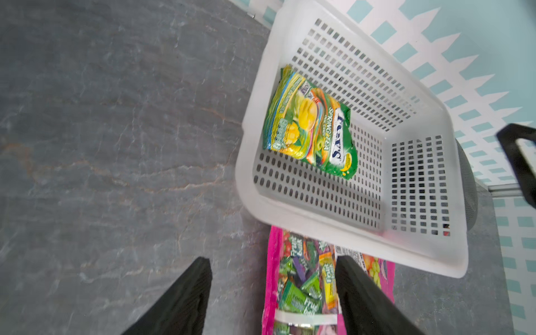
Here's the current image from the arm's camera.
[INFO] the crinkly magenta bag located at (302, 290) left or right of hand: right
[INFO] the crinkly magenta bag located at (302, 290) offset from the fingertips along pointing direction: 0.069 m
